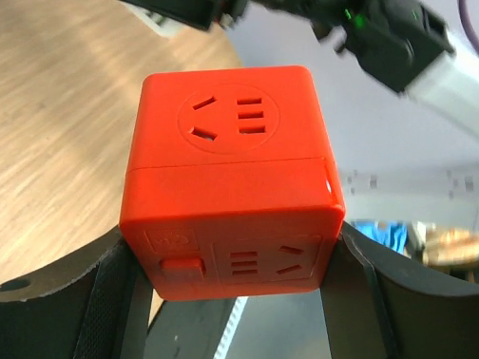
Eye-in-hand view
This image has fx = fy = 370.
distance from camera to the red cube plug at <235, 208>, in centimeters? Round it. The depth is 9 cm.
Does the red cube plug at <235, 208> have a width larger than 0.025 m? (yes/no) yes
